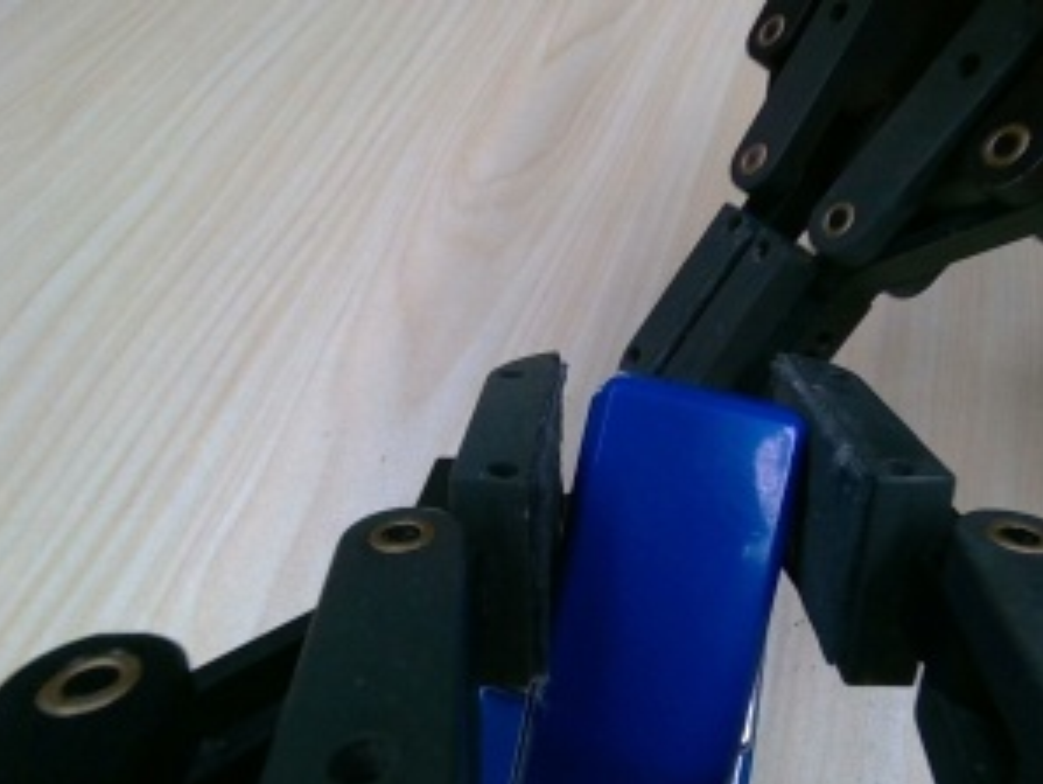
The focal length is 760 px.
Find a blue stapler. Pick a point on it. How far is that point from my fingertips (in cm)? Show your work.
Where the fingertips would meet: pixel (684, 434), depth ≈ 11.2 cm
Blue stapler: pixel (663, 593), depth ≈ 8.0 cm
Ahead = object depth − fingertip depth = 8.0 − 11.2 = -3.2 cm
Right of the fingertips ≈ -0.5 cm
Down from the fingertips ≈ 1.6 cm
Distance = √(ahead² + right² + down²) = √((-3.2)² + (-0.5)² + 1.6²) = 3.6 cm
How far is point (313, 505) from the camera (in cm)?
18.8
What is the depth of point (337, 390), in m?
0.21
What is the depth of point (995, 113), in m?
0.09
